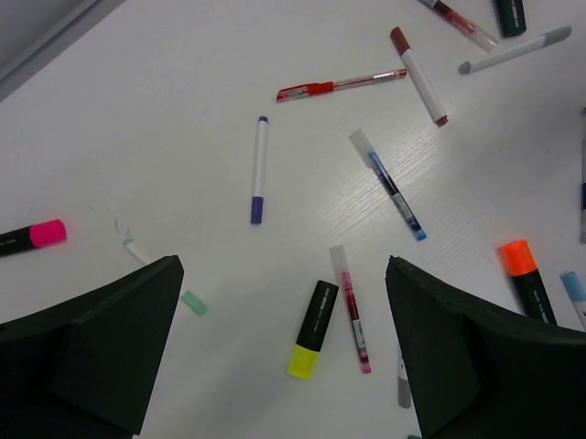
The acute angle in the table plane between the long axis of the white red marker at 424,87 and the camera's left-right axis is 65 deg.
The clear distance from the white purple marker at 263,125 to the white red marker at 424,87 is 166 mm.
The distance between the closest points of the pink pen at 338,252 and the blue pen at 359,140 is 71 mm.
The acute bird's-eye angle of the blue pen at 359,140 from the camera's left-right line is 58 deg.
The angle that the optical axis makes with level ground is 84 deg.
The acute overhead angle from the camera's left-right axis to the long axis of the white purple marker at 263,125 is 87 deg.
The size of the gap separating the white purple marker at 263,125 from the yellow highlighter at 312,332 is 91 mm.
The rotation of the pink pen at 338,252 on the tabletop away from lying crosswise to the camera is 75 deg.
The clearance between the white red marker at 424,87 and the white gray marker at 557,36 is 37 mm.
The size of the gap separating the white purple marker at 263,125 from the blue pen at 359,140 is 92 mm.
